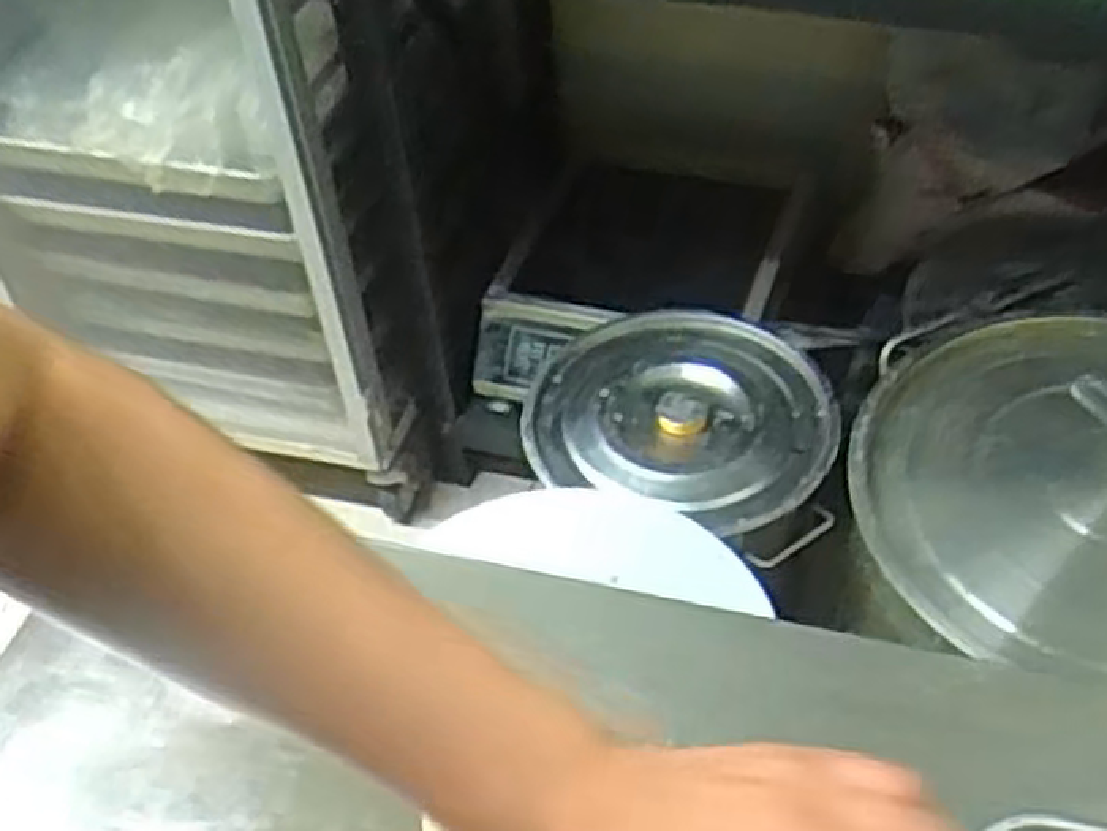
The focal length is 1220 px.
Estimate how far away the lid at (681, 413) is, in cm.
126.7
